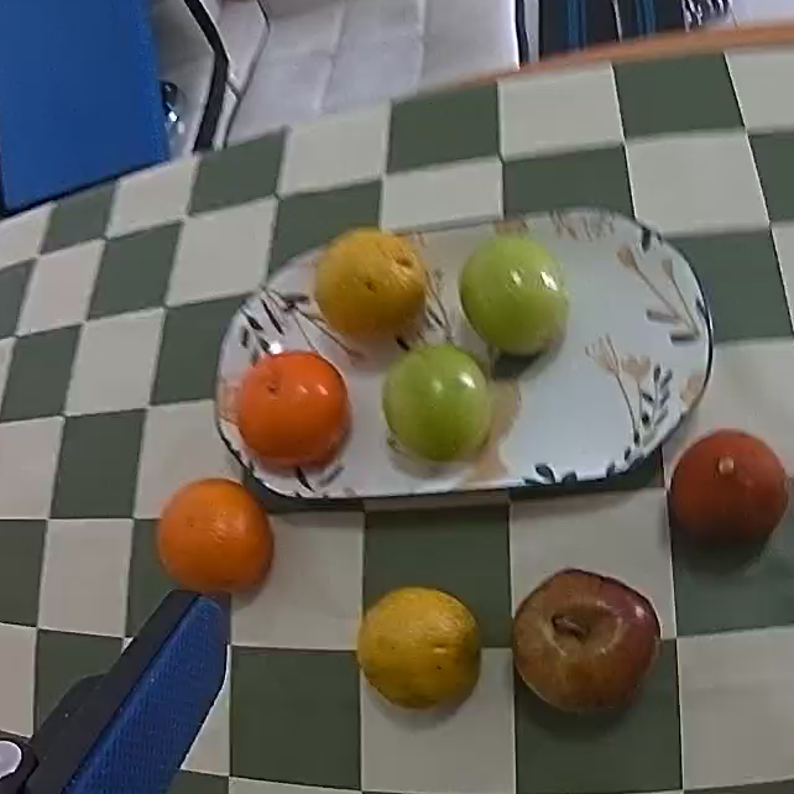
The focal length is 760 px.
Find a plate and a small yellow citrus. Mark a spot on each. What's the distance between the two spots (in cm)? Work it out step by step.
Plate: pixel (588, 409), depth ≈ 38.3 cm
Small yellow citrus: pixel (416, 638), depth ≈ 31.4 cm
Difference in the image plane ≈ 12.5 cm
Depth difference = 38.3 − 31.4 = 6.9 cm
Distance = √(difference in the image plane² + depth difference²) = √(12.5² + 6.9²) = 14.3 cm
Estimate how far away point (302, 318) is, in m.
0.438
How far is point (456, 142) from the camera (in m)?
0.481
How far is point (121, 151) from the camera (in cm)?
92.3
